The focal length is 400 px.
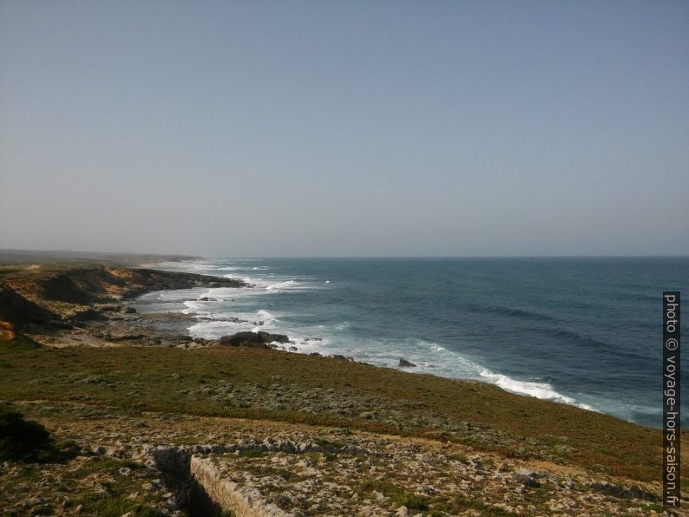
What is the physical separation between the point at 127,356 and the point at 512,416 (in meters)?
32.8

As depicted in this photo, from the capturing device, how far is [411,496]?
12.2m

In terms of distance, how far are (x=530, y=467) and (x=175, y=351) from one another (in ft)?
111

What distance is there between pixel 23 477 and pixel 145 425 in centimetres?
681

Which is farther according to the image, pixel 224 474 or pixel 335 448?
pixel 335 448

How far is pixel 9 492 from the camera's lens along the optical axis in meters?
10.9

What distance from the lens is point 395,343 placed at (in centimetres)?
6141

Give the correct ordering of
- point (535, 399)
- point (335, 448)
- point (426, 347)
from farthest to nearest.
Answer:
1. point (426, 347)
2. point (535, 399)
3. point (335, 448)

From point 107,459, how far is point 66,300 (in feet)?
253

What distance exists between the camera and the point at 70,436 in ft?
51.0

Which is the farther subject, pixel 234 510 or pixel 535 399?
pixel 535 399

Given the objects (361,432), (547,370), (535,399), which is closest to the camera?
(361,432)

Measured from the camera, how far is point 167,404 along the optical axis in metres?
23.2

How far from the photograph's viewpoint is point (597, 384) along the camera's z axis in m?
43.3

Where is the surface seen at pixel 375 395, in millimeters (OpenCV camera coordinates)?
(2284, 10195, 29875)

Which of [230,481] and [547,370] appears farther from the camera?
[547,370]

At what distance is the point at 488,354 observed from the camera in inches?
2169

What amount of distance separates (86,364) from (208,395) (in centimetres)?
1254

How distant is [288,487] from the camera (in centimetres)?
1250

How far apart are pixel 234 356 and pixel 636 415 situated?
3740 cm

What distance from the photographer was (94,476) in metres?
12.3

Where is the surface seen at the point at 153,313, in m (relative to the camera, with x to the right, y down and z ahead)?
(-36.50, 10.51, 76.88)

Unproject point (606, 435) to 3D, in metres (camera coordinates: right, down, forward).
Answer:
(17.22, 11.64, 26.44)
